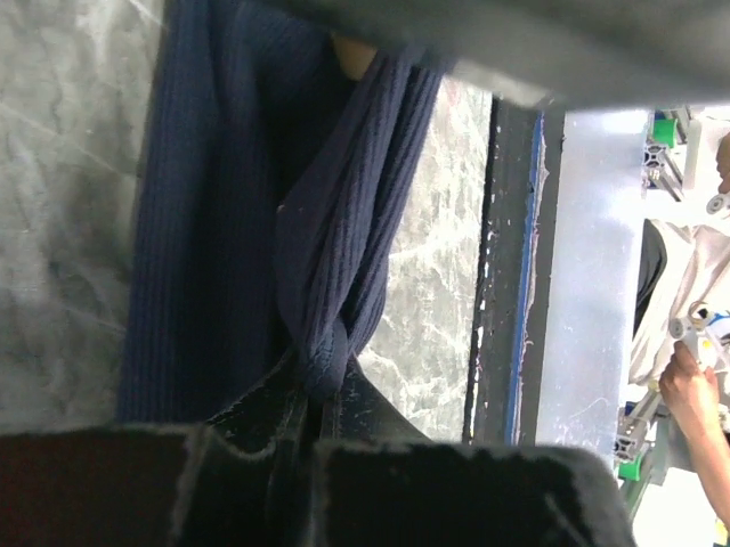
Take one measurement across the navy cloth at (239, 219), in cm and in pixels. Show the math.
Physical span ≈ 6.5 cm
Endpoints: (138, 204), (391, 242)
Apparent span = √((391 − 138)² + (242 − 204)²) = 256 px
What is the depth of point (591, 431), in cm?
58.0
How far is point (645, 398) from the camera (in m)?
0.887
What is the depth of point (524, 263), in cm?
34.3
